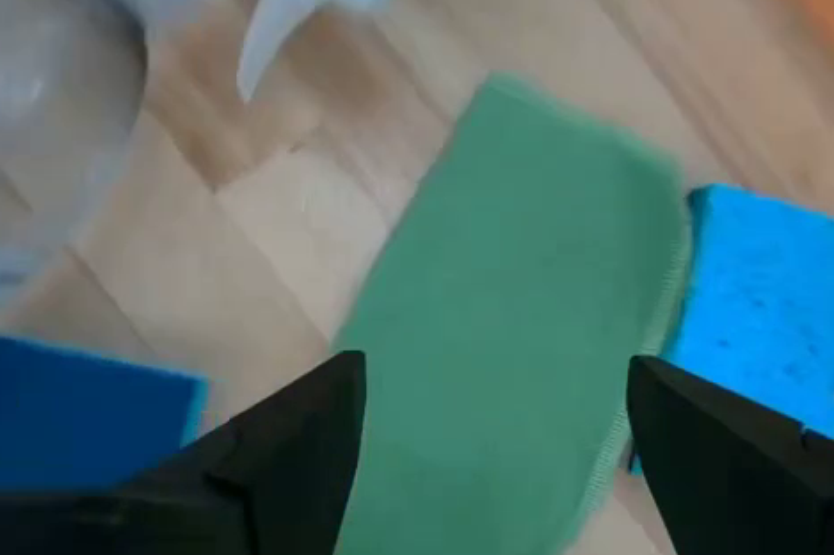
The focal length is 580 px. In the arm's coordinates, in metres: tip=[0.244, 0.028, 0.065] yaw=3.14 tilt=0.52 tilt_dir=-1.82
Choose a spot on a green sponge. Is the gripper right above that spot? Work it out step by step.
Green sponge: pixel (505, 331)
Going straight down, the gripper lands at: (440, 371)
Offset right in the picture ≈ 0.023 m
Offset up in the picture ≈ 0.013 m
Picture right, in the arm's axes = (cos(yaw), sin(yaw)) = (cos(3.14), sin(3.14)) = (-1.000, 0.002)
Picture up, in the arm's axes = (-sin(yaw), cos(yaw)) = (-0.002, -1.000)
Move = offset right × picture right + offset up × picture up = 0.023 × (-1.000, 0.002) + 0.013 × (-0.002, -1.000) = (-0.023, -0.013) m
New position = tip + move = (0.244, 0.028) + (-0.023, -0.013) = (0.221, 0.015) m
Distance to move = √((-0.023)² + (-0.013)²) = 0.026 m
Lined up (within 0.02 m)? 0.026 ≥ 0.02, so no
